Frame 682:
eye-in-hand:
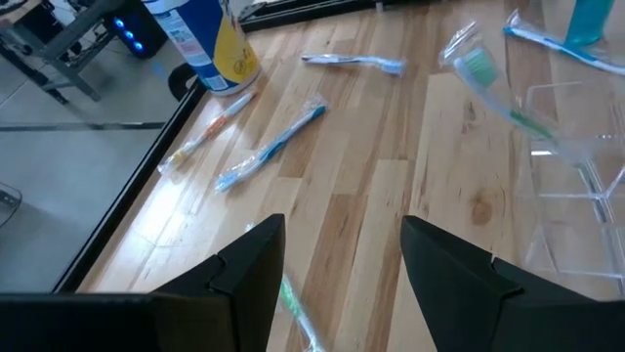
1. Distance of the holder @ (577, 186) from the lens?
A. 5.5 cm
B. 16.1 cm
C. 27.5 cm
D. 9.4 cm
C. 27.5 cm
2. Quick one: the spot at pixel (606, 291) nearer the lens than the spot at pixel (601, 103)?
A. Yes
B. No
A. Yes
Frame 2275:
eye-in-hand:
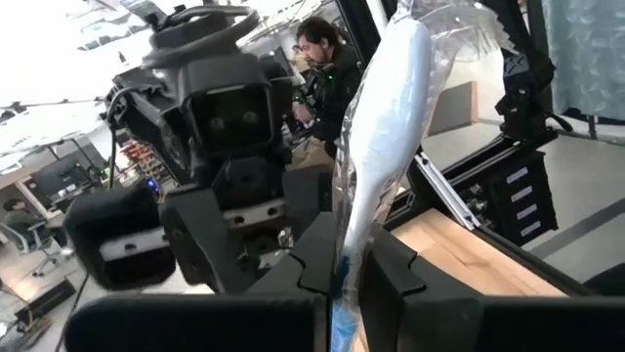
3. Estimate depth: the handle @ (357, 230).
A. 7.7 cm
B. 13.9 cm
A. 7.7 cm
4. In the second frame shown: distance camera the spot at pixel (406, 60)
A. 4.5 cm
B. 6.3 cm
B. 6.3 cm
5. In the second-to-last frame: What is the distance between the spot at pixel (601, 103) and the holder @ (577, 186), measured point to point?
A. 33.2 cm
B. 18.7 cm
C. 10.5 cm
C. 10.5 cm
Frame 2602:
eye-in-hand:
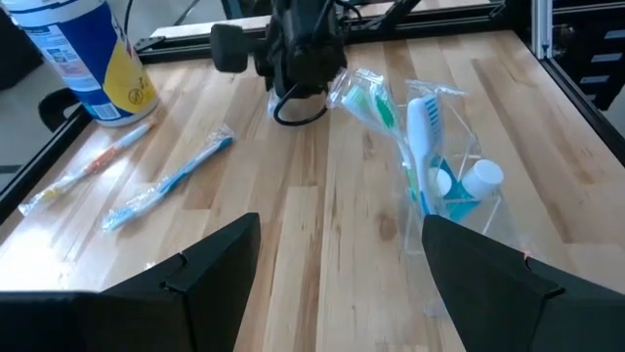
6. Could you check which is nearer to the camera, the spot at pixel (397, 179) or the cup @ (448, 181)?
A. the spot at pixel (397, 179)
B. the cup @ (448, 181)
B. the cup @ (448, 181)
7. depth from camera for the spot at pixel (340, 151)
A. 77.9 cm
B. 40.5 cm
B. 40.5 cm
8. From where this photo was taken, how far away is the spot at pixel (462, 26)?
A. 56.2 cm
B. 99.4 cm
A. 56.2 cm
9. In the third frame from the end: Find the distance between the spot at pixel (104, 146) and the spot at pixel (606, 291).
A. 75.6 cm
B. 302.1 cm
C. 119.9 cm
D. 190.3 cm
B. 302.1 cm
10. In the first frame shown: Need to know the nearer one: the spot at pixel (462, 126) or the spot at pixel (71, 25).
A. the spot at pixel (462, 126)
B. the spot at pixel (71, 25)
A. the spot at pixel (462, 126)
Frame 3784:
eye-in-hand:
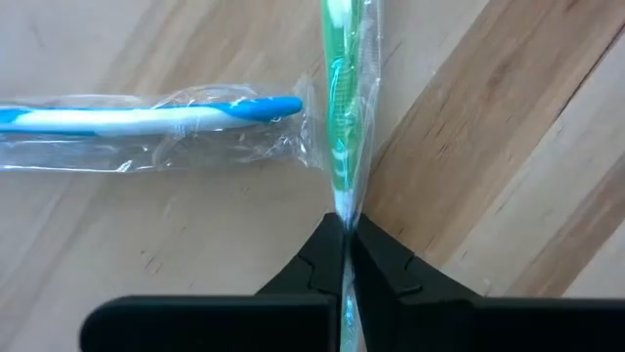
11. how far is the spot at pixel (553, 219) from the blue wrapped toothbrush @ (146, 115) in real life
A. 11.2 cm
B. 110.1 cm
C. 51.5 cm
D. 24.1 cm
A. 11.2 cm
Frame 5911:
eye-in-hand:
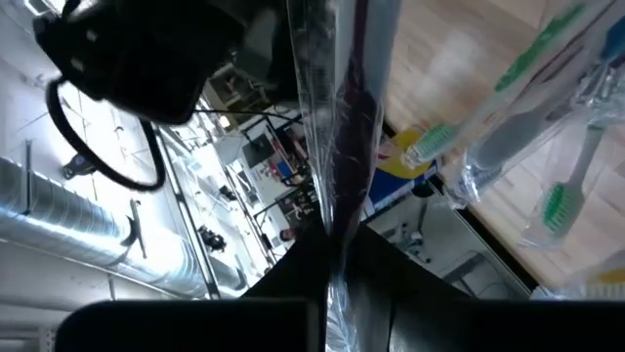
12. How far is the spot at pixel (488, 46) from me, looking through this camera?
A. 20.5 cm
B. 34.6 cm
B. 34.6 cm
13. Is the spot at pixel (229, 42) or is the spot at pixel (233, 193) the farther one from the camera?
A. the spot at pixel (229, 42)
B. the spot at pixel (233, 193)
B. the spot at pixel (233, 193)
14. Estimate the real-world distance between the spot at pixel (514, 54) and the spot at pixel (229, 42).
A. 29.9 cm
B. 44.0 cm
A. 29.9 cm
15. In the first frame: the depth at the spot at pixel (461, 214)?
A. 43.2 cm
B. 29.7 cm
B. 29.7 cm
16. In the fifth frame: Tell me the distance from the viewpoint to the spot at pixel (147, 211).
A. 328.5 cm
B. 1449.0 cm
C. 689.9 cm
A. 328.5 cm
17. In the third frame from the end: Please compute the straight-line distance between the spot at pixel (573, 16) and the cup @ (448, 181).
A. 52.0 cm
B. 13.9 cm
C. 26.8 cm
A. 52.0 cm
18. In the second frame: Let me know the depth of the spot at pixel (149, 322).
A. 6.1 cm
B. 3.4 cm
B. 3.4 cm
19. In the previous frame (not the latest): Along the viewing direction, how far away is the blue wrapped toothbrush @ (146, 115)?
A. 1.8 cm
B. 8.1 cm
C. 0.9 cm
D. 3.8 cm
B. 8.1 cm
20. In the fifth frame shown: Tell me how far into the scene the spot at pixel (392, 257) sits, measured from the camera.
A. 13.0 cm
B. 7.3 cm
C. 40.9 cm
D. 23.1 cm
B. 7.3 cm
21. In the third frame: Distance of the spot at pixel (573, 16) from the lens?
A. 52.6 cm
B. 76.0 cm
A. 52.6 cm
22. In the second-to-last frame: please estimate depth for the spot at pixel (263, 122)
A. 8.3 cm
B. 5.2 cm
A. 8.3 cm
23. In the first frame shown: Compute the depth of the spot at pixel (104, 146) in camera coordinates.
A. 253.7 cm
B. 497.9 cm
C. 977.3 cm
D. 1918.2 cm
A. 253.7 cm
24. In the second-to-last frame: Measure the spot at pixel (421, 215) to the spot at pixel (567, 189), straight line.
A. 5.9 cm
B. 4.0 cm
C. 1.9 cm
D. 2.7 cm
B. 4.0 cm
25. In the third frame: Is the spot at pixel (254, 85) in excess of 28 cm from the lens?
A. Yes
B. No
A. Yes
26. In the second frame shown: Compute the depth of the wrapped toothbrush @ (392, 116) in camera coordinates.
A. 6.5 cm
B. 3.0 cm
A. 6.5 cm
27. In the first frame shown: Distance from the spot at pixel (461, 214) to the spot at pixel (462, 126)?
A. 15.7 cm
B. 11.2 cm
B. 11.2 cm
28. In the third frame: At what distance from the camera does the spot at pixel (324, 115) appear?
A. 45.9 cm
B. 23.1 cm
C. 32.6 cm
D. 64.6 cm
A. 45.9 cm
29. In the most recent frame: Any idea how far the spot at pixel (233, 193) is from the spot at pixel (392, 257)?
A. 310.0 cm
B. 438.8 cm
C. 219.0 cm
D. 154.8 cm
B. 438.8 cm
